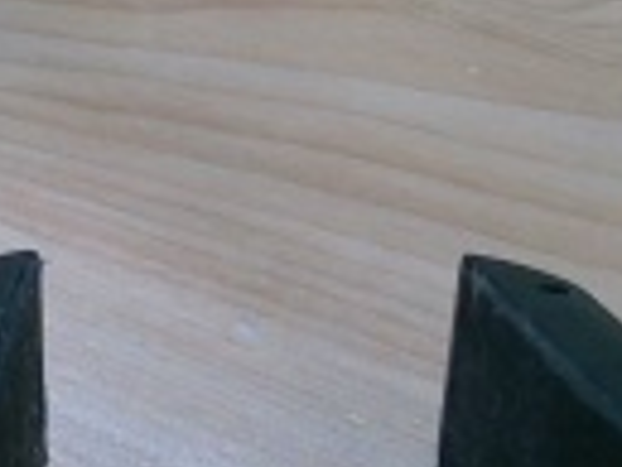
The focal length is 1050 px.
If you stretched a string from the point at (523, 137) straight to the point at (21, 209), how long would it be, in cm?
8.9 centimetres
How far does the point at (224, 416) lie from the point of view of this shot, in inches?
5.9 inches
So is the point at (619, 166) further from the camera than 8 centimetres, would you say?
Yes
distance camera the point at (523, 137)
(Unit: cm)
19.5 centimetres
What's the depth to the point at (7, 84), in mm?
197 millimetres
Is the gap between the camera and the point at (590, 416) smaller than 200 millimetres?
Yes
